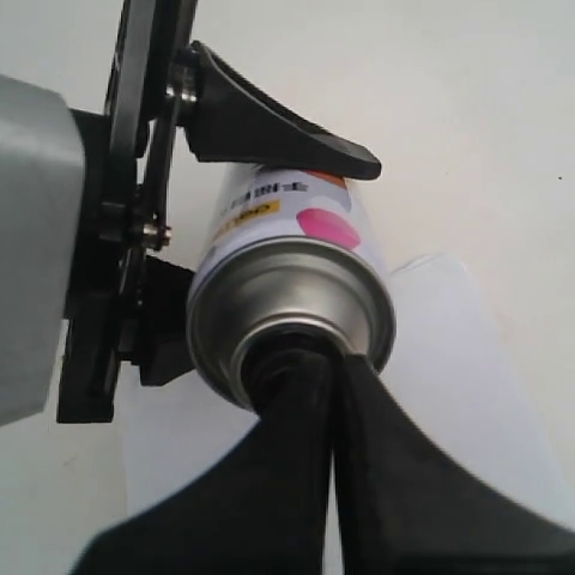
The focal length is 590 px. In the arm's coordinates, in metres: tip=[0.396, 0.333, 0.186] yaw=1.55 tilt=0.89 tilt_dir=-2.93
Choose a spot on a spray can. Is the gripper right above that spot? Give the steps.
Spray can: pixel (290, 276)
Going straight down, the gripper lands at: (430, 524)
Gap right in the image ≈ -0.011 m
Gap up in the image ≈ 0.037 m
Image right, in the arm's axes = (cos(yaw), sin(yaw)) = (cos(1.55), sin(1.55)) = (0.021, 1.000)
Image up, in the arm's axes = (-sin(yaw), cos(yaw)) = (-1.000, 0.021)
Move = gap right × image right + gap up × image up = -0.011 × (0.021, 1.000) + 0.037 × (-1.000, 0.021) = (-0.037, -0.010) m
Target = tip + move = (0.396, 0.333) + (-0.037, -0.010) = (0.359, 0.323) m
Distance to move = √((-0.037)² + (-0.010)²) = 0.038 m
Lined up (within 0.02 m)? 0.038 ≥ 0.02, so no
